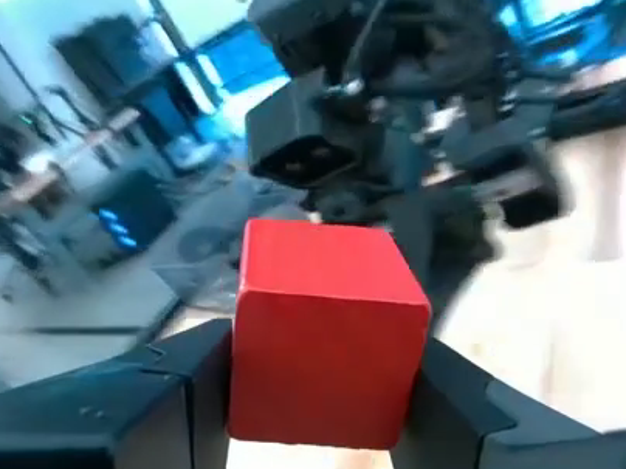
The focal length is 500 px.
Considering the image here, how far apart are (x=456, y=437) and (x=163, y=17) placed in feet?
16.901

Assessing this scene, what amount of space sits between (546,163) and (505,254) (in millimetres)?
253

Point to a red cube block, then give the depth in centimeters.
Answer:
(326, 336), 8.1 centimeters

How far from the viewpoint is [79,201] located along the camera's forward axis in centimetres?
357.7

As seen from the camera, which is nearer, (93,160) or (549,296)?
(549,296)

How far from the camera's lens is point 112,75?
4.320m

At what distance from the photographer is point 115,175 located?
3.670m

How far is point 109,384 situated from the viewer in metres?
0.059

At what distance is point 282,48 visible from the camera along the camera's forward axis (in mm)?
279

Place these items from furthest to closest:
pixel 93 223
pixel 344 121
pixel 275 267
pixel 93 223 → pixel 344 121 → pixel 275 267

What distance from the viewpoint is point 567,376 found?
0.343 meters

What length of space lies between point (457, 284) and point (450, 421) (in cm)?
19.6

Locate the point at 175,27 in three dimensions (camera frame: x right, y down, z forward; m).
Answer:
(-1.298, -1.954, 4.675)

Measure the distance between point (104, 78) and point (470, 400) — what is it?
15.782ft

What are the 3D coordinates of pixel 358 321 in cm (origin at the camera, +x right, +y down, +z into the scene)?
(0.7, 1.4, 8.0)

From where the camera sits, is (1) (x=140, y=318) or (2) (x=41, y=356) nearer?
(1) (x=140, y=318)

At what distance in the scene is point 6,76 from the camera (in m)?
3.805

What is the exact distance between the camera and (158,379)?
0.064m
